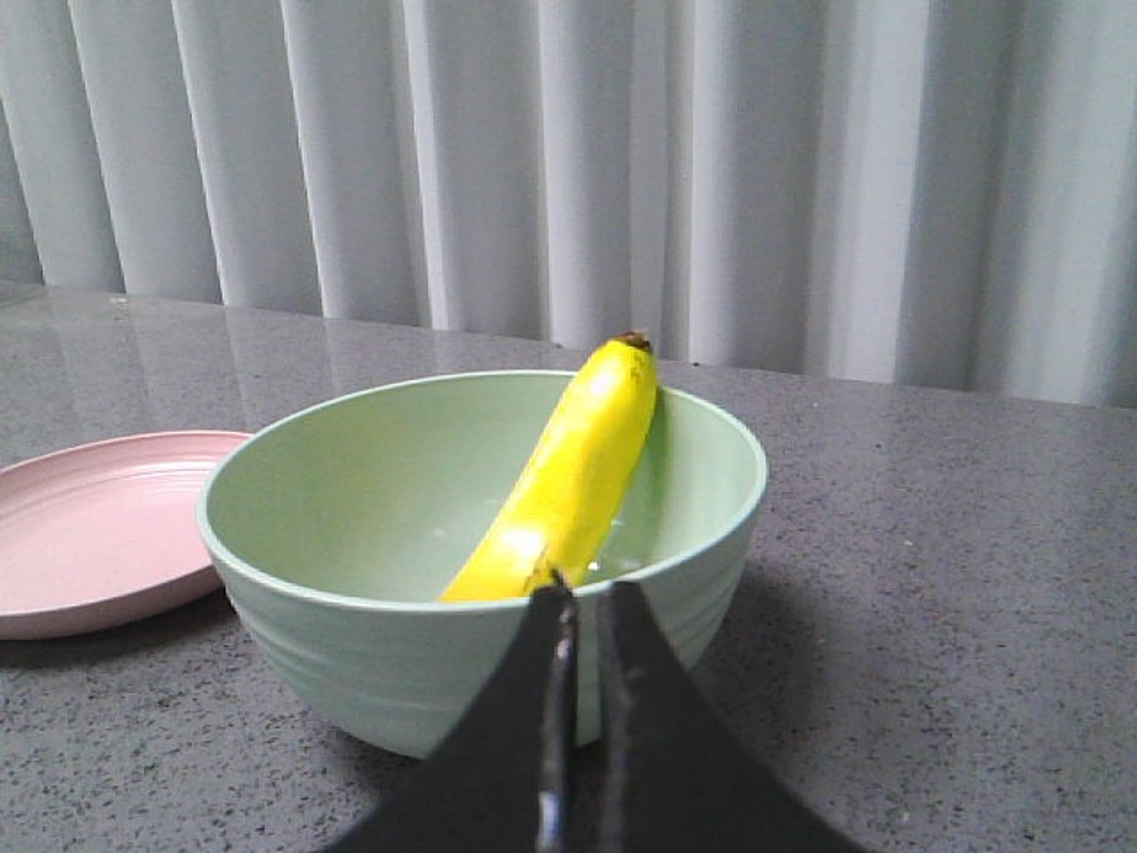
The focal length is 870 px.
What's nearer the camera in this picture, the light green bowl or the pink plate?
The light green bowl
